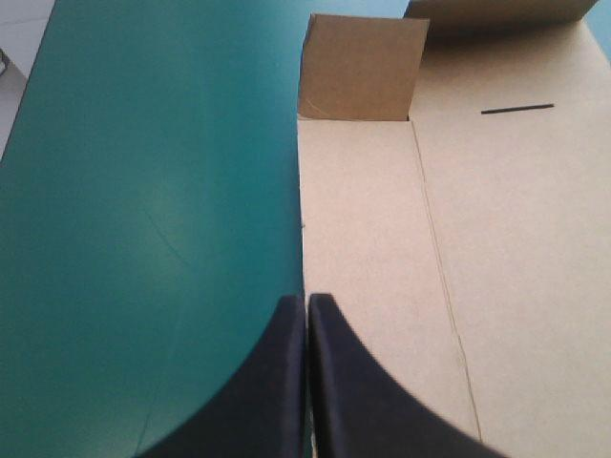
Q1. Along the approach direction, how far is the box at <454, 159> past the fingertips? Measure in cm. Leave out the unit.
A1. 27.1

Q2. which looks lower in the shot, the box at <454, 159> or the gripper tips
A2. the gripper tips

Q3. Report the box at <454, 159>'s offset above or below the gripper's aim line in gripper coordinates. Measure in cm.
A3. down 2.9

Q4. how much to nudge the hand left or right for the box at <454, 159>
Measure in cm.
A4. right 12.5

